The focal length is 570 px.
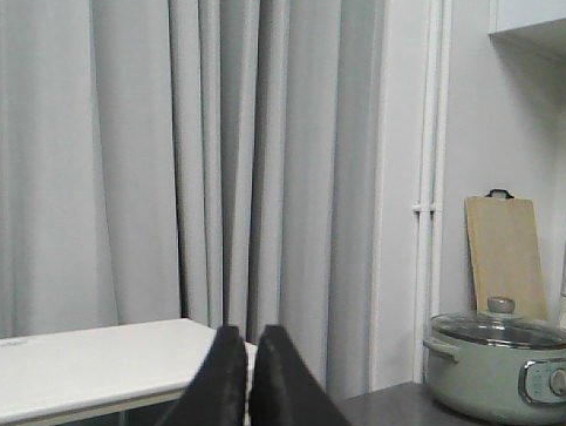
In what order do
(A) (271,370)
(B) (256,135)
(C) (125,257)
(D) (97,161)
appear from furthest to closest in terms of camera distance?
1. (B) (256,135)
2. (C) (125,257)
3. (D) (97,161)
4. (A) (271,370)

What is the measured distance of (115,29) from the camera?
2.610 feet

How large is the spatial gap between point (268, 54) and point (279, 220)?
276 millimetres

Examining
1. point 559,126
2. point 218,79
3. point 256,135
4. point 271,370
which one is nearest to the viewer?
point 271,370

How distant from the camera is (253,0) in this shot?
0.906 metres

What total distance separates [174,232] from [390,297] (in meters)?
0.497

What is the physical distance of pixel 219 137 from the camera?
2.935ft

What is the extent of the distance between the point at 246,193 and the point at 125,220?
0.213 meters

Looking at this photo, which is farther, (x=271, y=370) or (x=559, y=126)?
(x=559, y=126)

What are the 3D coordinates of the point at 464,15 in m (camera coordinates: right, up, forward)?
(0.385, 0.419, 1.244)

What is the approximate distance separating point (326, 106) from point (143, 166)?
0.361 m

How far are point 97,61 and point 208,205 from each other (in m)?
0.263

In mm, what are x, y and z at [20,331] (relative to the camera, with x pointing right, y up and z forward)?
(-335, -151, 726)

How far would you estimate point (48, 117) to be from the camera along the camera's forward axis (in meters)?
0.716

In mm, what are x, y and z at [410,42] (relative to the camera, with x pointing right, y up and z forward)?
(254, 339, 1159)

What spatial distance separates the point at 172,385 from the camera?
48.7cm

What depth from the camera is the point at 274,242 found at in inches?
38.03

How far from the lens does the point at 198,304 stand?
87.9cm

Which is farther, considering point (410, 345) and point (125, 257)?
point (410, 345)

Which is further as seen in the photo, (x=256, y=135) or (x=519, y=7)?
(x=519, y=7)

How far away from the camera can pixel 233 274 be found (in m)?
0.928

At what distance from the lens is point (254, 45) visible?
922mm

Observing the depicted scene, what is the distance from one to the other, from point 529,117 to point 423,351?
643mm
